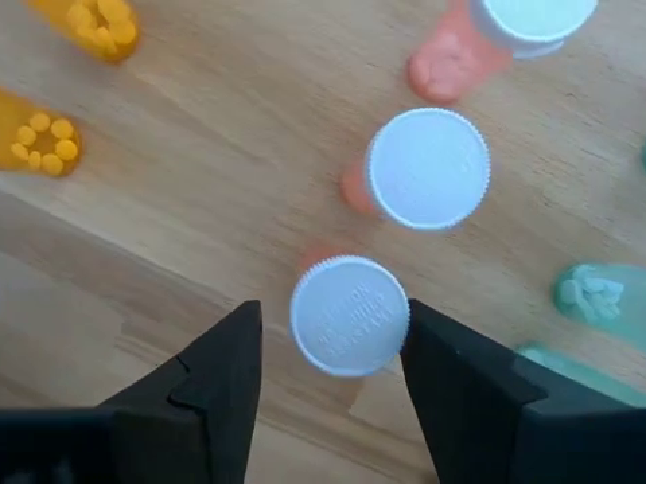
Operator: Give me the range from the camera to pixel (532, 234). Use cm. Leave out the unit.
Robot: 16.0
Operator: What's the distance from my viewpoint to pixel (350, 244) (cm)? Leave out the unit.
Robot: 15.4
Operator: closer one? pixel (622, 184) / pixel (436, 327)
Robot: pixel (436, 327)
